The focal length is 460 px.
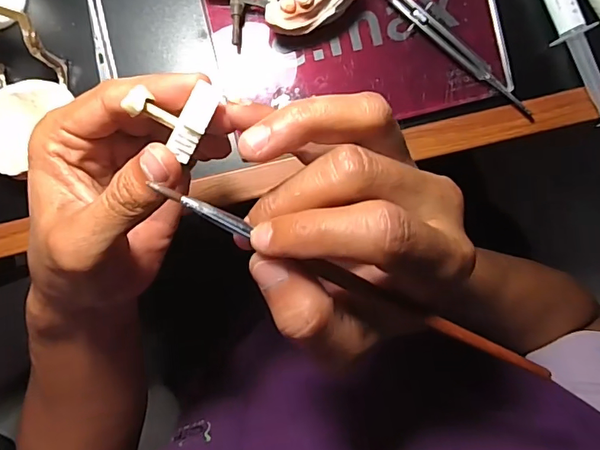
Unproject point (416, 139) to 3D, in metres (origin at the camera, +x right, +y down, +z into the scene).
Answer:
(0.083, -0.061, 0.333)

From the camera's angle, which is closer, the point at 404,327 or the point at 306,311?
the point at 306,311

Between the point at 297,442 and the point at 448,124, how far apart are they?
24.0 cm

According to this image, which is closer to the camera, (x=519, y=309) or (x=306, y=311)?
(x=306, y=311)

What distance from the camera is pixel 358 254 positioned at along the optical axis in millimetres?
151

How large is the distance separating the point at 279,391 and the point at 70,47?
309mm

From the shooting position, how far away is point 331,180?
0.536 feet

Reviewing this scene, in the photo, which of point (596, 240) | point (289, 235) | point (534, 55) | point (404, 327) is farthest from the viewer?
point (596, 240)

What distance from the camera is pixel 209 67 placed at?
1.092ft

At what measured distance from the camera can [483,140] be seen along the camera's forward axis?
1.086 ft

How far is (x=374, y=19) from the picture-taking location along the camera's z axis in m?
0.33

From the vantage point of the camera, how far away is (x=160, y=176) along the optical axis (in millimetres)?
174

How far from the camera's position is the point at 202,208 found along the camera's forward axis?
17.1 cm

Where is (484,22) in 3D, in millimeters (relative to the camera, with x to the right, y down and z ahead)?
(131, -144, 329)

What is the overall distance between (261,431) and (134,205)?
0.21 meters

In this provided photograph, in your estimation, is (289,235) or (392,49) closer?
(289,235)

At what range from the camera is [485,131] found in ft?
1.09

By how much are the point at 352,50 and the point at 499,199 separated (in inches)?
20.16

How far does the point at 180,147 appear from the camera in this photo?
0.586 ft

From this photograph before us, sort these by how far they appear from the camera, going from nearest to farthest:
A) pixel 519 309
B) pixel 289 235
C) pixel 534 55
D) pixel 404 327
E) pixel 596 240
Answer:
pixel 289 235, pixel 404 327, pixel 519 309, pixel 534 55, pixel 596 240

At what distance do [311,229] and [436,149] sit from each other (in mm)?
209

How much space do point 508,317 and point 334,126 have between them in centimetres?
21.3

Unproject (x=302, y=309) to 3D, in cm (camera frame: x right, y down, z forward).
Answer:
(0.1, 3.1, 16.9)
